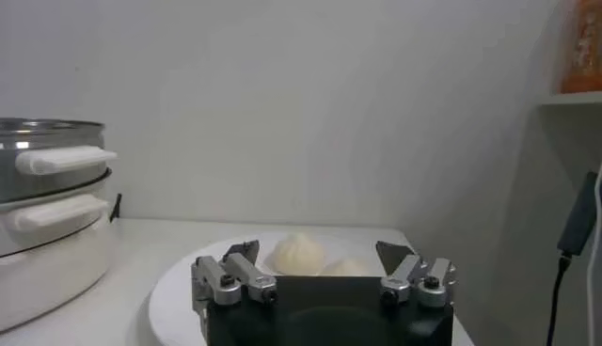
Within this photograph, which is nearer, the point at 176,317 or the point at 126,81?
the point at 176,317

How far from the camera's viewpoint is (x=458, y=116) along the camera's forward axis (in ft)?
1.997

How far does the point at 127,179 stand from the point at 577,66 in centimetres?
91.9

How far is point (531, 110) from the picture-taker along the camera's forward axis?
0.597 meters

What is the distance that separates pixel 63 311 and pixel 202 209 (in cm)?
33.0

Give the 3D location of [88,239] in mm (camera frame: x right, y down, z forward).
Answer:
(-274, 80, 393)

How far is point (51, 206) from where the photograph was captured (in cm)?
33.3

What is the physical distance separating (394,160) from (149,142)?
519 mm

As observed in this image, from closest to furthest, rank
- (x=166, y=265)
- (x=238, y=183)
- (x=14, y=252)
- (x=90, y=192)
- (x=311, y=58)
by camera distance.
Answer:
(x=14, y=252)
(x=90, y=192)
(x=166, y=265)
(x=311, y=58)
(x=238, y=183)

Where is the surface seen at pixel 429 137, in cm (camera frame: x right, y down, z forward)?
(24.9, -7.8, 62.2)

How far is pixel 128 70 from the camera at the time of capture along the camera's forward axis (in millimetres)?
641

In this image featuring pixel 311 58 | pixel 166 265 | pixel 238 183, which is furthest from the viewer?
pixel 238 183

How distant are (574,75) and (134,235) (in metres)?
0.883

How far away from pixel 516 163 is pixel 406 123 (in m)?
0.235

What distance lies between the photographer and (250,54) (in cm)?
61.2

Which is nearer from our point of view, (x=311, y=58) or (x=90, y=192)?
(x=90, y=192)

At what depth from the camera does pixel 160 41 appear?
24.53 inches

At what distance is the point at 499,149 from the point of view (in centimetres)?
61.7

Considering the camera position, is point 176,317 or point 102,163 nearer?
point 176,317

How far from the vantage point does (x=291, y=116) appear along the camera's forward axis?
629 millimetres

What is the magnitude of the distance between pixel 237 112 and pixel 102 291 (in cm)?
38.6

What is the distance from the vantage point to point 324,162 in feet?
2.113

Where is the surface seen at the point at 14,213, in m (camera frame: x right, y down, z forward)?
(-0.293, 0.038, 0.313)
